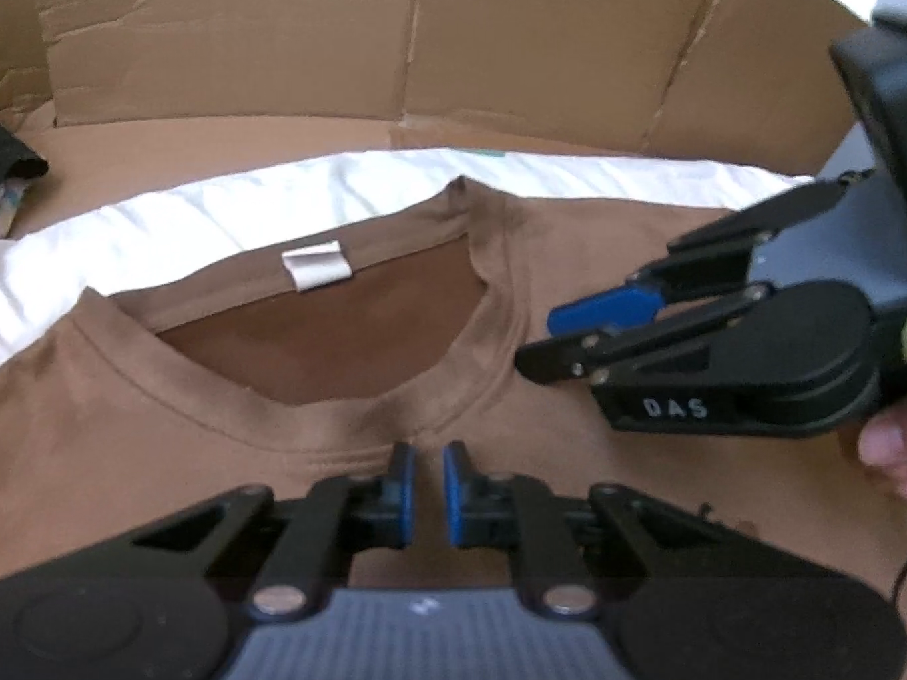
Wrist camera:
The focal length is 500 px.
6.4 centimeters of clearance, enough for the white neck label? True or false? Answer: true
What's the range from the camera to the brown cotton T-shirt? In cm, please. Answer: 13.7
How far is the brown cotton T-shirt located at (96, 468) away from the white sheet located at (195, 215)? In cm, please. Answer: 13.2
